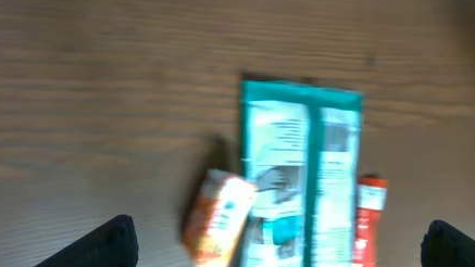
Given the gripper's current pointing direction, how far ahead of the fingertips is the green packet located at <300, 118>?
around 24.0 centimetres
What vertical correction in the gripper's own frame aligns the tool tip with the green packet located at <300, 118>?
down by 8.5 centimetres
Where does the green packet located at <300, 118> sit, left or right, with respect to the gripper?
right
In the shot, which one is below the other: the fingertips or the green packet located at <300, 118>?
the fingertips
